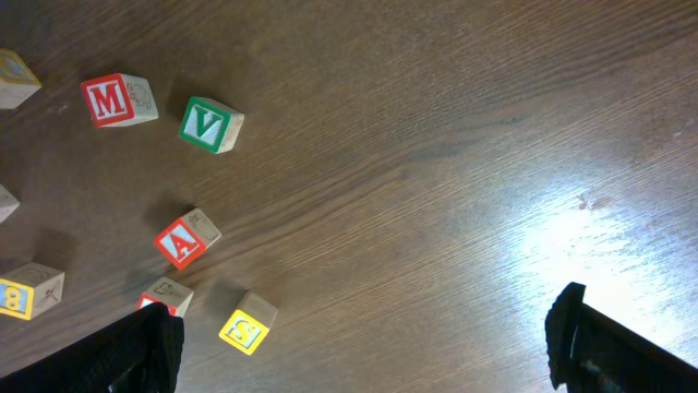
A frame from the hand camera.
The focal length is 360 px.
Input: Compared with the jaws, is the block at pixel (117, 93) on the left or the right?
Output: left
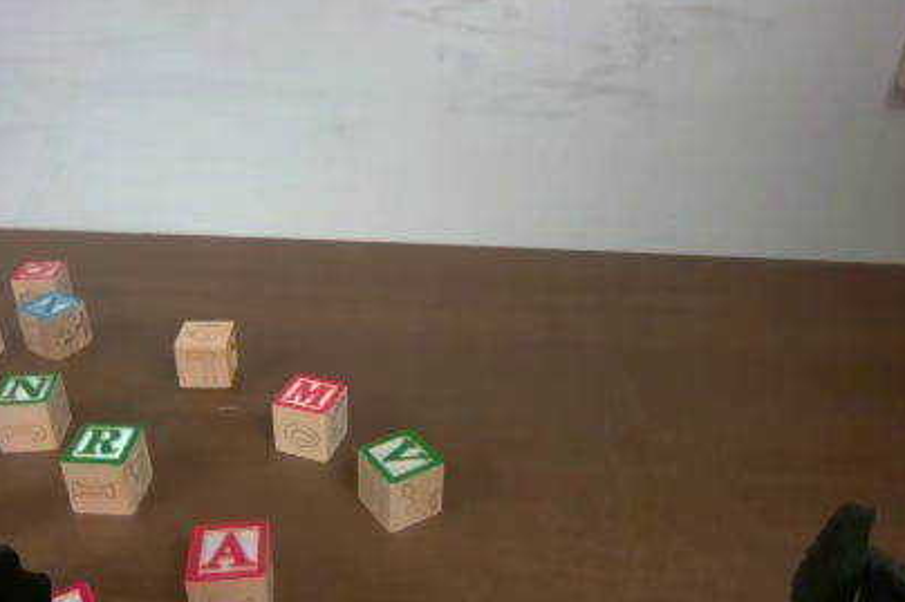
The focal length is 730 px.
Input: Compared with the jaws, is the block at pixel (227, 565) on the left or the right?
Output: left
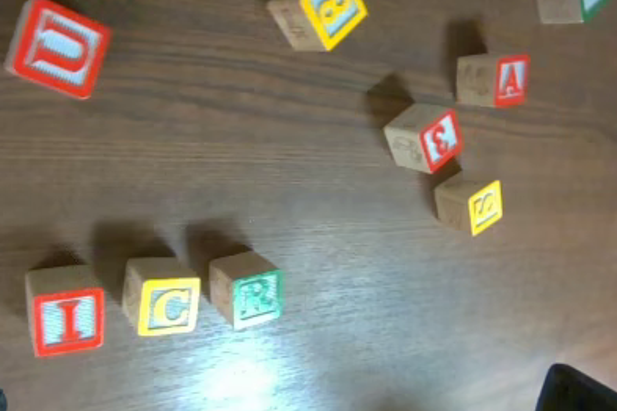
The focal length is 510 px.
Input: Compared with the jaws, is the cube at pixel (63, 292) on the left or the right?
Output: left
